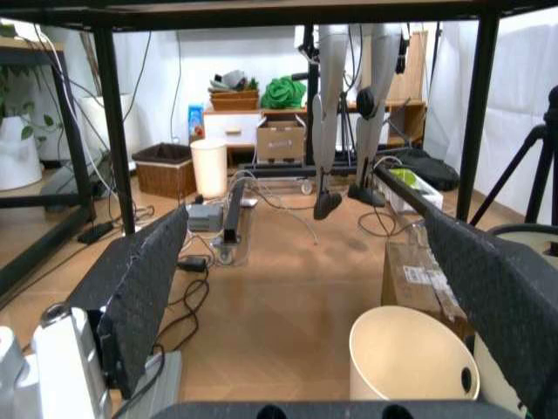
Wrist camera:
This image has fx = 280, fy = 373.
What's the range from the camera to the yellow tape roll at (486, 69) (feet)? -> not in this picture
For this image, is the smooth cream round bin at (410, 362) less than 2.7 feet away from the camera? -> yes
